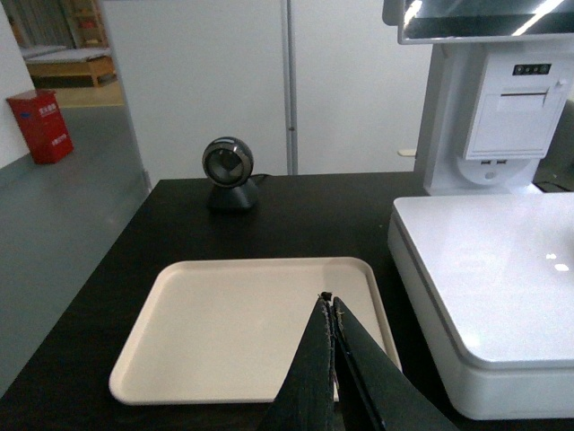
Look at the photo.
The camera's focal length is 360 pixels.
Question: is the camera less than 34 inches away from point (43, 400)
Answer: yes

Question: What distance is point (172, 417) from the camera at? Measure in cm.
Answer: About 34.7 centimetres.

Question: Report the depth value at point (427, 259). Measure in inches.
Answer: Roughly 15.7 inches.

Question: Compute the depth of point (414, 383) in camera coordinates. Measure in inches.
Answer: The depth is 14.3 inches.

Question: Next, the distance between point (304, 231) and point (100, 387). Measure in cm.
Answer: Looks like 36.1 centimetres.

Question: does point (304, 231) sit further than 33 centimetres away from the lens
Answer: yes

